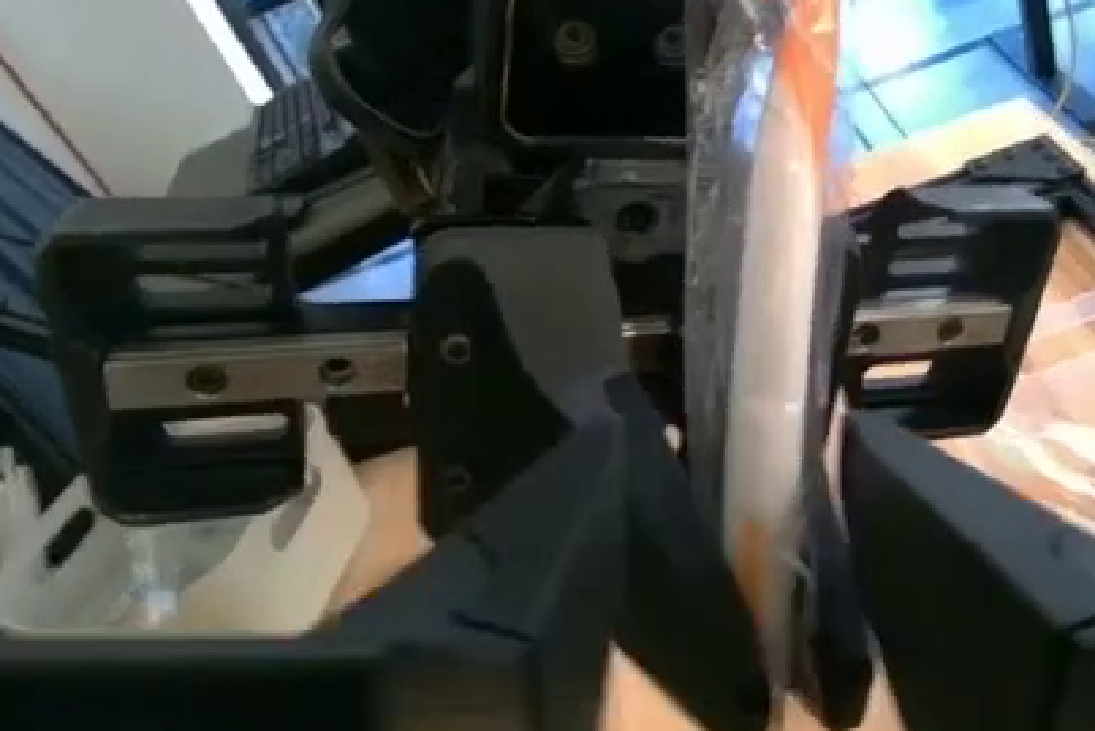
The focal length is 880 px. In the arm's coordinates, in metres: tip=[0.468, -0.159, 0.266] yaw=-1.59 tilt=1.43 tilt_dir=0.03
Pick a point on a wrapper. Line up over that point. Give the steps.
Wrapper: pixel (759, 213)
Going straight down, the gripper lands at: (745, 442)
Gap right in the image ≈ 0.011 m
Gap up in the image ≈ 0.000 m
Image right, in the arm's axes = (cos(yaw), sin(yaw)) = (cos(-1.59), sin(-1.59)) = (-0.019, -1.000)
Image up, in the arm's axes = (-sin(yaw), cos(yaw)) = (1.000, -0.019)
Move = gap right · image right + gap up · image up = 0.011 · (-0.019, -1.000) + 0.000 · (1.000, -0.019) = (0.000, -0.011) m
New position = tip + move = (0.468, -0.159) + (0.000, -0.011) = (0.468, -0.170) m
Length of the move = √(0.000² + (-0.011)²) = 0.011 m
Lined up before moving (within 0.02 m)? 0.011 < 0.02, so yes
